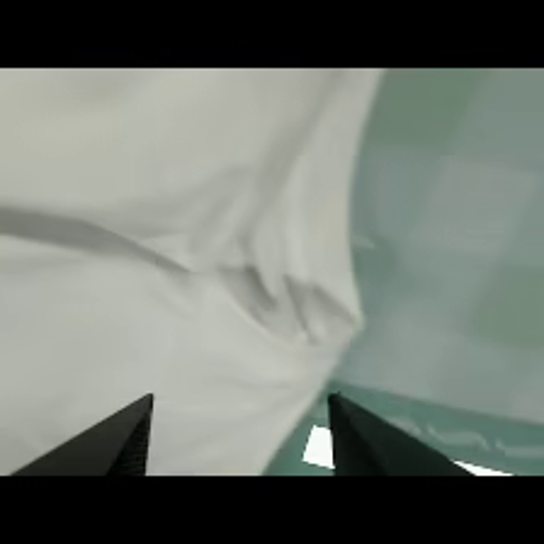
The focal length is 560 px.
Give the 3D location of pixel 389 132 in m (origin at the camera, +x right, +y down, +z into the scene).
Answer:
(0.061, -0.068, 0.222)

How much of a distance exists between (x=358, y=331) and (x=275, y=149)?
3.76 inches

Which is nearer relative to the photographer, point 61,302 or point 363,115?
point 363,115

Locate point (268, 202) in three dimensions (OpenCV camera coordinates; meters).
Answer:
(0.014, -0.044, 0.244)

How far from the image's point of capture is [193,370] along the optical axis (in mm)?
292

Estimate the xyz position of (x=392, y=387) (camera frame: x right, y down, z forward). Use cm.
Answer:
(7.9, 4.2, 28.0)

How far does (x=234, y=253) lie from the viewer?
0.26 meters

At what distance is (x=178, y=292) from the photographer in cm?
27.2

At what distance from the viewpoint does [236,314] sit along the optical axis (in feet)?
0.90

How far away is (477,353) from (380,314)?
0.05 metres

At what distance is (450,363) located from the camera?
0.883ft

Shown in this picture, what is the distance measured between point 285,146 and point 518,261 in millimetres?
112

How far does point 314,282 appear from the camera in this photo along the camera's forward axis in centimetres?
25.9

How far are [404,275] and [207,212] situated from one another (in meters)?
0.09

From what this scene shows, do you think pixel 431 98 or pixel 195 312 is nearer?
pixel 431 98

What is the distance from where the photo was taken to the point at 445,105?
0.21 metres

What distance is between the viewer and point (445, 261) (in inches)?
9.65

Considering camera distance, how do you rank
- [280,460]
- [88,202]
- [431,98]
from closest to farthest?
[431,98] → [88,202] → [280,460]

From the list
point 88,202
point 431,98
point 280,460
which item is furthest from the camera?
point 280,460

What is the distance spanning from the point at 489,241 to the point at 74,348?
20.8 centimetres

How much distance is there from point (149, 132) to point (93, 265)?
0.07 m

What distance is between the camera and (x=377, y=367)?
0.906 feet

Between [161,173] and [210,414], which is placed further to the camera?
[210,414]
